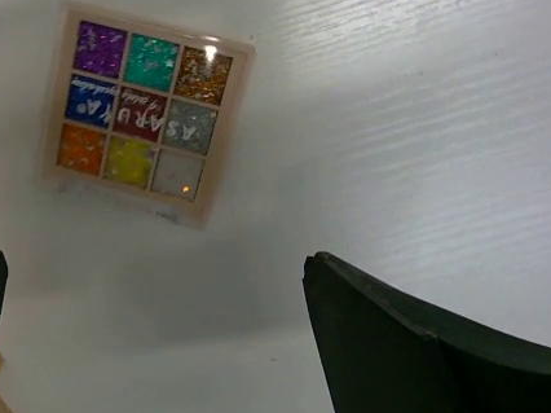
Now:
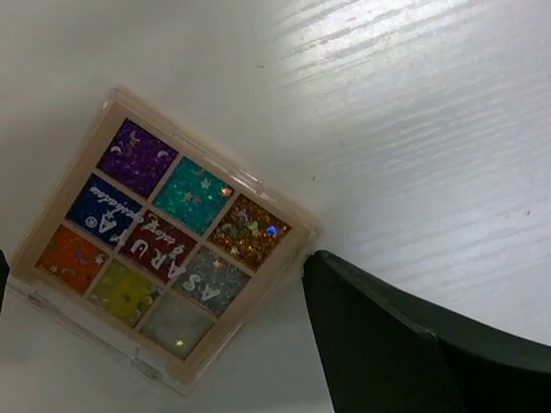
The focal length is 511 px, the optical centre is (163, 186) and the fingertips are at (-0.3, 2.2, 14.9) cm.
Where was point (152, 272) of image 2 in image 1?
[142, 136]
